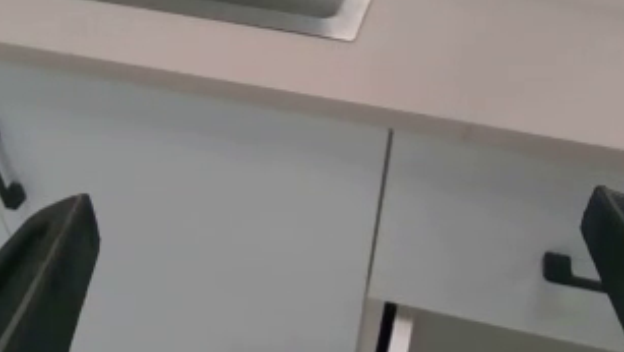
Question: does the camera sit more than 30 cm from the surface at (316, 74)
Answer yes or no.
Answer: yes

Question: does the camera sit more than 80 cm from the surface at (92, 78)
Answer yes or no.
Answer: no

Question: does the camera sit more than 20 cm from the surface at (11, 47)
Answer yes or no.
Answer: yes

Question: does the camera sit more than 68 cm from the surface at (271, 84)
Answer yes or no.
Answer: no

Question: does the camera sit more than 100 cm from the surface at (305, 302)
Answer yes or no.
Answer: no

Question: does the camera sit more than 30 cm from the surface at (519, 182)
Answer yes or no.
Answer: yes

